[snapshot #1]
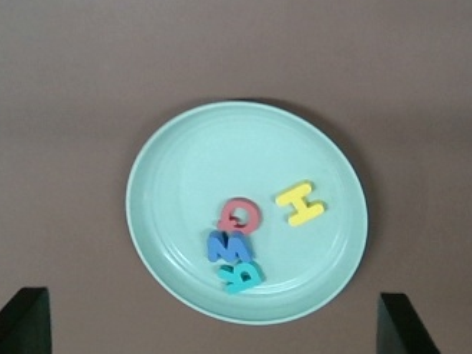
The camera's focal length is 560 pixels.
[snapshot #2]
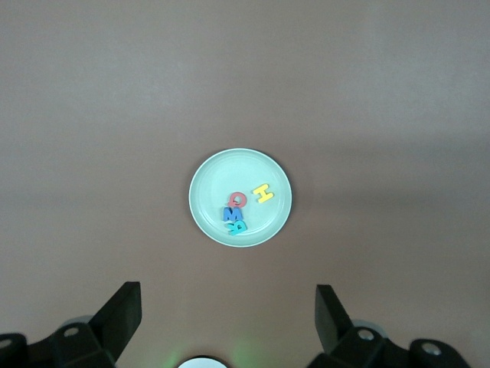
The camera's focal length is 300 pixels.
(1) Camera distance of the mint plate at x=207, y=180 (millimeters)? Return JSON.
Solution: {"value_mm": 588}
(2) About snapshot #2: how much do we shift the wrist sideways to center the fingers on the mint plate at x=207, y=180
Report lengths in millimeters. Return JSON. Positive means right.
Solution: {"right_mm": -69}
